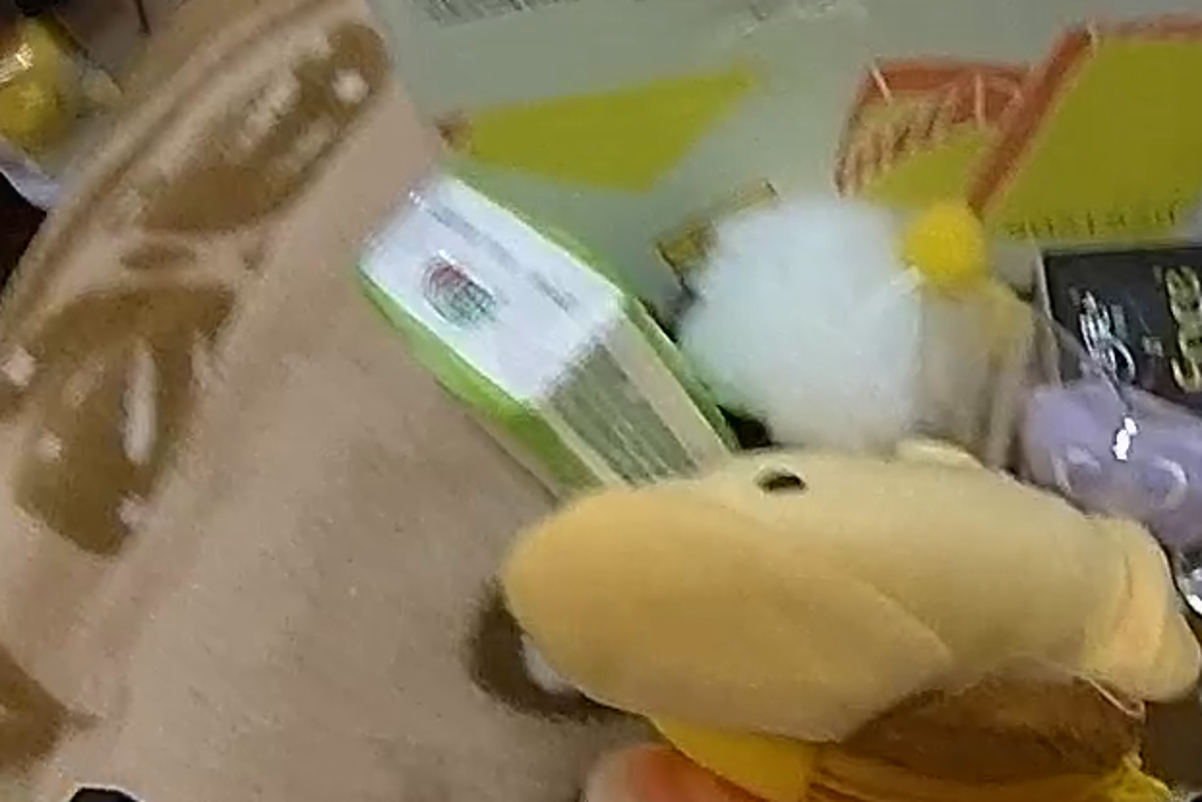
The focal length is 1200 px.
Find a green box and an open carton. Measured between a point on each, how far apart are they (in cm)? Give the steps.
Green box: at (535, 347), depth: about 17.5 cm
Open carton: at (990, 68), depth: about 20.0 cm
Offset across the image: about 9.3 cm
Depth offset = 20.0 - 17.5 = 2.5 cm
Distance = sqrt(offset across the image^2 + depth offset^2) = sqrt(9.3^2 + 2.5^2) = 9.6 cm
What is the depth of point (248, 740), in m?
0.23
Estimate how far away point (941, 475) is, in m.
0.17
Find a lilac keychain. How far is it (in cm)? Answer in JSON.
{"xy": [1127, 436], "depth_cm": 19.2}
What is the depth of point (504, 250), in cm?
18.6
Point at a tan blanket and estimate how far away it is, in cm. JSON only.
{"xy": [219, 667], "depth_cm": 24.7}
